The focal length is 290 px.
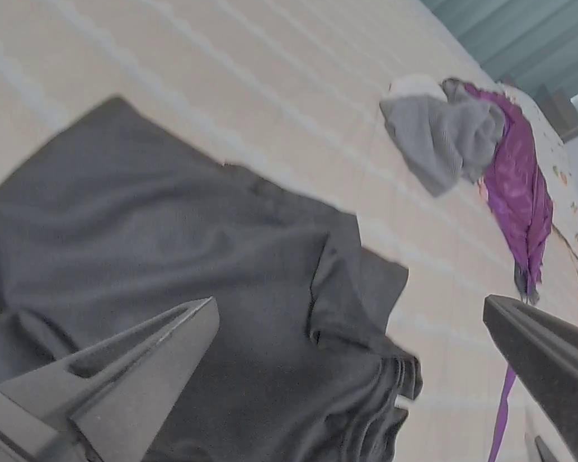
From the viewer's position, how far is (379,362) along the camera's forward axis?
0.722 ft

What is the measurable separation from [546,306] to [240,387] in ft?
2.077

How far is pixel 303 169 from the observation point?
268 mm

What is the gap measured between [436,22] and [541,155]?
0.651 meters

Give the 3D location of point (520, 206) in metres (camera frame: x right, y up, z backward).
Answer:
(0.424, 0.027, -0.434)

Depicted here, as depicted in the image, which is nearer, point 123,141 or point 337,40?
point 123,141

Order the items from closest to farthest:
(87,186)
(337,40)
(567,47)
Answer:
(87,186)
(337,40)
(567,47)

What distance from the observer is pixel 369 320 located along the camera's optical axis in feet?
0.768

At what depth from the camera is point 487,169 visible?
0.432 meters

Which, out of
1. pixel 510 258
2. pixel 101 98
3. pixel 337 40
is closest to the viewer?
pixel 101 98

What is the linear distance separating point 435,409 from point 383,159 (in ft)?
0.938

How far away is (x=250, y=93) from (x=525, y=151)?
48.8 cm

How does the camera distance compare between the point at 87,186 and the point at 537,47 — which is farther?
the point at 537,47

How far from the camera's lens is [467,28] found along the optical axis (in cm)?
103.6

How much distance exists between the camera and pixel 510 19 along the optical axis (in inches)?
35.04

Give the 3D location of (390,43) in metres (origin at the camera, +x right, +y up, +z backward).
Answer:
(0.195, 0.372, -0.476)

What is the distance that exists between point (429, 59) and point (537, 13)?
3.405 ft

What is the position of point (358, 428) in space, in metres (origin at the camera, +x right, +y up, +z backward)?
(0.044, -0.149, -0.198)

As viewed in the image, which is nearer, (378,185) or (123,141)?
(123,141)

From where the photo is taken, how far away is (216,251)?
0.194 meters

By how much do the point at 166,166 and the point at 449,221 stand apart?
13.91 inches

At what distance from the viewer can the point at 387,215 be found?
1.007 feet

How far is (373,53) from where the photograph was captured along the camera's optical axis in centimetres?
42.0
